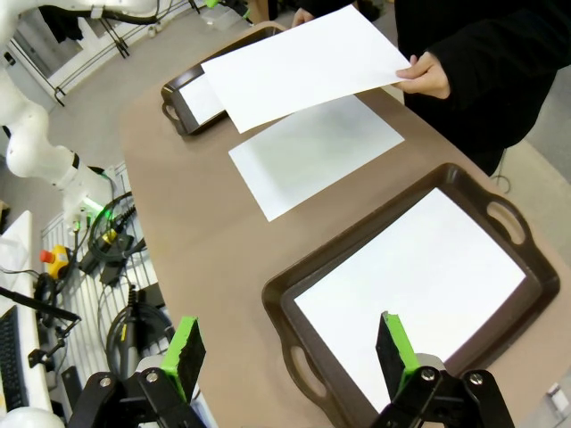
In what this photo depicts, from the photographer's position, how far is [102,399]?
7.4 cm

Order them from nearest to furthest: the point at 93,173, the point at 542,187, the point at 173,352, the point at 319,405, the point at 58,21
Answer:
1. the point at 173,352
2. the point at 319,405
3. the point at 93,173
4. the point at 542,187
5. the point at 58,21

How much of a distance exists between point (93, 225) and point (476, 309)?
944mm

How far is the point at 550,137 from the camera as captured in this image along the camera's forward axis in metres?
1.367

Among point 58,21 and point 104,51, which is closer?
point 58,21

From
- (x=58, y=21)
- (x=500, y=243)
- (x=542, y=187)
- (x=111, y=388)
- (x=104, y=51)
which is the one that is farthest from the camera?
(x=104, y=51)

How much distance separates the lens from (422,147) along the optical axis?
1.799 feet

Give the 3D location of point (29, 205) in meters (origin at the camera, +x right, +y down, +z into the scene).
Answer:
(-2.344, -0.135, 2.280)

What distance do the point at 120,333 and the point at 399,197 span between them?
665mm

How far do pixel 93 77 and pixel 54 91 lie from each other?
0.564 m

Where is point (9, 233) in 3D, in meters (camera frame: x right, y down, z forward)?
(-1.042, 0.048, 0.888)

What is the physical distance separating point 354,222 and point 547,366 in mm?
393

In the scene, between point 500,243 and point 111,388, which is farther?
point 500,243

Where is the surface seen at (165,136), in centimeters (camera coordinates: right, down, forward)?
(-30.7, -21.1, 76.1)

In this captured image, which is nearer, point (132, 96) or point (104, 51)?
point (132, 96)

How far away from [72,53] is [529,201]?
14.754 feet

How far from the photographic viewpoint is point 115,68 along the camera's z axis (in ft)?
9.862

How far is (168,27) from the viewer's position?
3116 millimetres

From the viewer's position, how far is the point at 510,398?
320 millimetres

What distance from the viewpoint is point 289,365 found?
1.326 ft

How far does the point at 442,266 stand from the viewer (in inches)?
17.24

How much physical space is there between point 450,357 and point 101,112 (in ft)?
10.486

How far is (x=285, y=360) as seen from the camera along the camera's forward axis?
40.8cm
